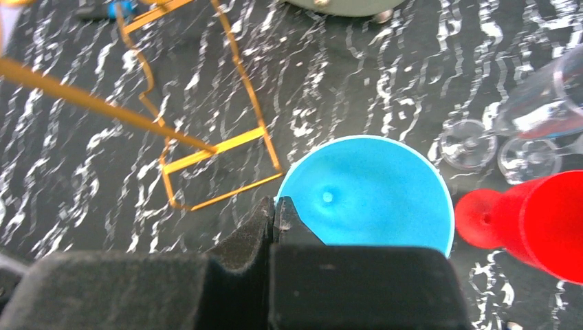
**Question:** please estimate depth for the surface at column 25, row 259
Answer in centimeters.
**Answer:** 48.1 cm

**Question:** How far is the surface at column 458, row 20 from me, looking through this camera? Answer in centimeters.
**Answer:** 41.4 cm

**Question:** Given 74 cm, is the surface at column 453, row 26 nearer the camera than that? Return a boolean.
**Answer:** true

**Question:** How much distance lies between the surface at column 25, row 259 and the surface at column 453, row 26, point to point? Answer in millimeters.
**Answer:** 750 mm

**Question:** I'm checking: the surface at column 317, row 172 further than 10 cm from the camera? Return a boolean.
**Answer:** true

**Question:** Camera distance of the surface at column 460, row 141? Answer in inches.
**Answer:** 15.5 in

